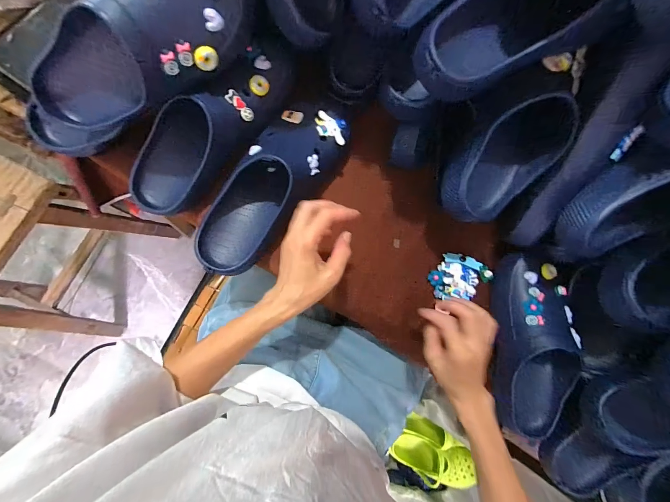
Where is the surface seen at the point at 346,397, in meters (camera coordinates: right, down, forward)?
(0.019, 0.234, 0.491)

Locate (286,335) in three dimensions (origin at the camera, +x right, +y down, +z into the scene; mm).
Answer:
(-85, 147, 537)

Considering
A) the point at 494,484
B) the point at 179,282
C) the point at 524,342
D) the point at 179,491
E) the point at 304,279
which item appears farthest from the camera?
the point at 179,282

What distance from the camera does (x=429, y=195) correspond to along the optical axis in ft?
1.599

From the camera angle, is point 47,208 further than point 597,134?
Yes

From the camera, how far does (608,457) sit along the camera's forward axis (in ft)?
1.568

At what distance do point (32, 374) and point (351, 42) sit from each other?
1.398m

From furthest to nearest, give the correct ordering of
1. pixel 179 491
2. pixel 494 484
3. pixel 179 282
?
pixel 179 282 > pixel 494 484 > pixel 179 491

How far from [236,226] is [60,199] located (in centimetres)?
48.0

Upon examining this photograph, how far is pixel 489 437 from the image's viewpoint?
0.381m

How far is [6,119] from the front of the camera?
0.501m

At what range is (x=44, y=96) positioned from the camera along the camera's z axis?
0.355 m

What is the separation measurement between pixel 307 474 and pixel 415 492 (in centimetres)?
98.2

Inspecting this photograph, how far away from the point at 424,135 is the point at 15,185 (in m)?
0.740

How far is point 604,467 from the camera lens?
1.573 ft

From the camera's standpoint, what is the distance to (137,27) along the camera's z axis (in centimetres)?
29.1

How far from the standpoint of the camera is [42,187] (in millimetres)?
586

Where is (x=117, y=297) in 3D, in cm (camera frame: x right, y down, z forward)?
(-75.1, 16.1, 106.1)

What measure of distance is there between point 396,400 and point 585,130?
20.02 inches

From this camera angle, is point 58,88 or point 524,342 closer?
point 58,88

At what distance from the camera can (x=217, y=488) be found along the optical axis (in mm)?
207

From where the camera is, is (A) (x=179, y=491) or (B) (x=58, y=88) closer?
(A) (x=179, y=491)

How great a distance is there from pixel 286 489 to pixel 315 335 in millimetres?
320
